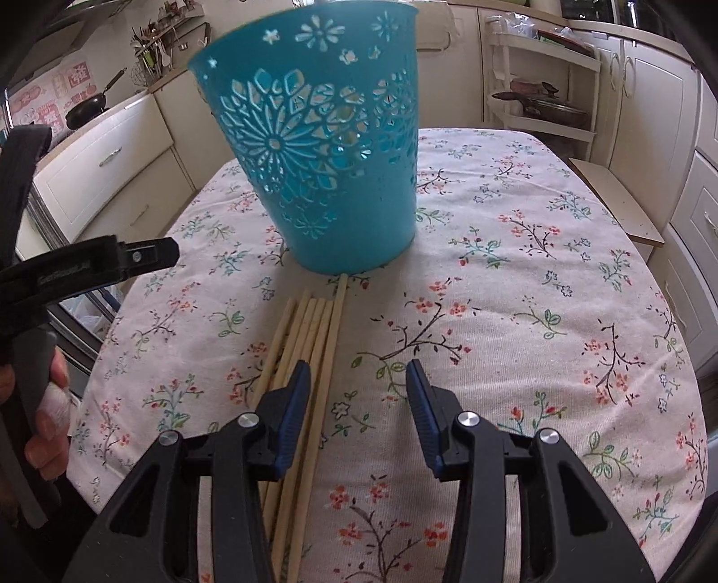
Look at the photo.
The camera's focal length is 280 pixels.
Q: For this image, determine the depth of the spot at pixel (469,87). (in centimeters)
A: 72.9 centimetres
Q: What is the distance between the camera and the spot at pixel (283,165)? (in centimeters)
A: 11.5 centimetres
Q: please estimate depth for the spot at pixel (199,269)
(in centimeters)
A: 21.6 centimetres
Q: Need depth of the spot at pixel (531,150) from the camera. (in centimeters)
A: 26.3 centimetres
